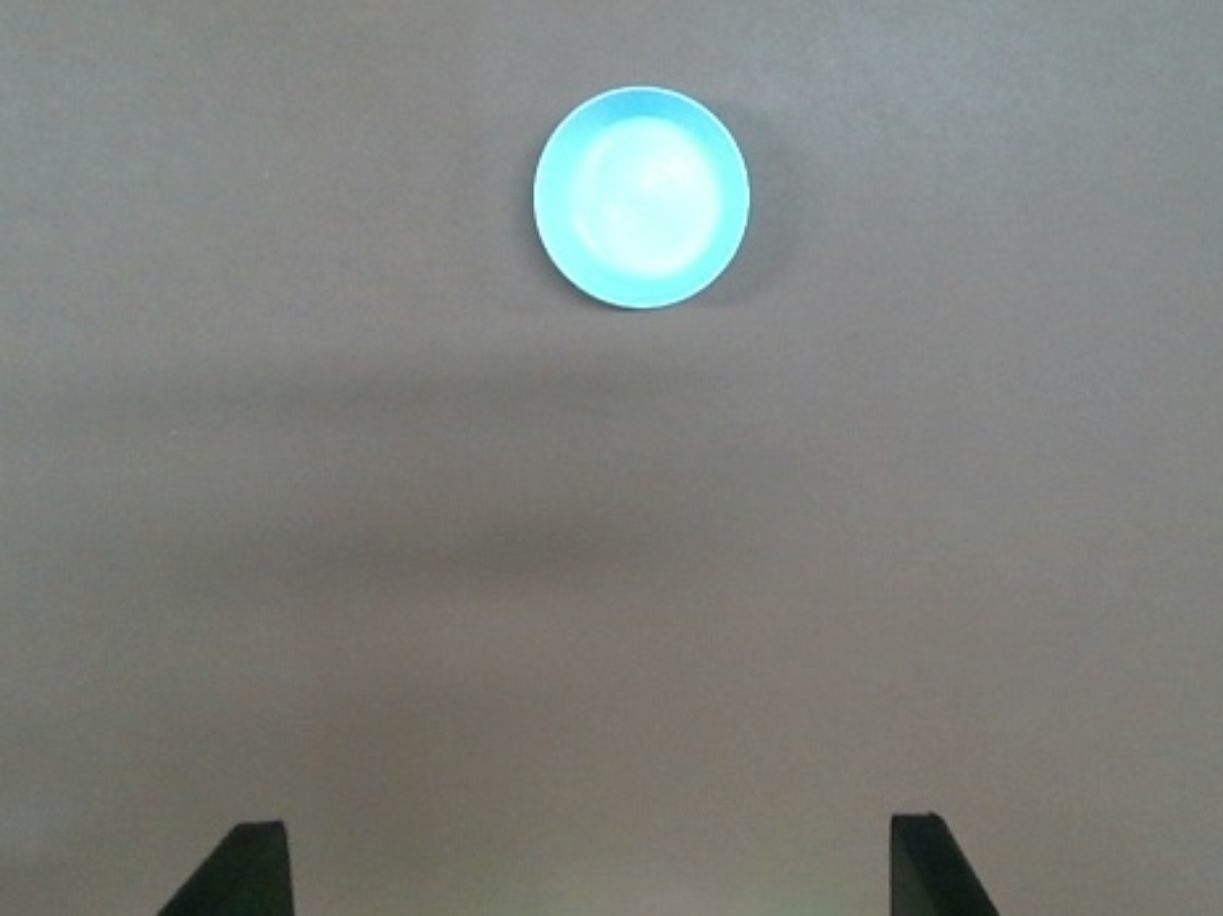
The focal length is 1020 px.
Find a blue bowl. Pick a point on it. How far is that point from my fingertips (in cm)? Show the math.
Where the fingertips would meet: at (591, 833), depth ≈ 16.4 cm
Blue bowl: at (643, 196), depth ≈ 59.6 cm
Ahead = object depth - fingertip depth = 59.6 - 16.4 = 43.2 cm
Right of the fingertips ≈ 0.1 cm
Down from the fingertips ≈ -21.5 cm
Distance = sqrt(ahead^2 + right^2 + down^2) = sqrt(43.2^2 + 0.1^2 + (-21.5)^2) = 48.3 cm
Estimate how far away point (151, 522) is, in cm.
67.6
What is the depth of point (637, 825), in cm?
71.4
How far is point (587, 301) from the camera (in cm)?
62.2
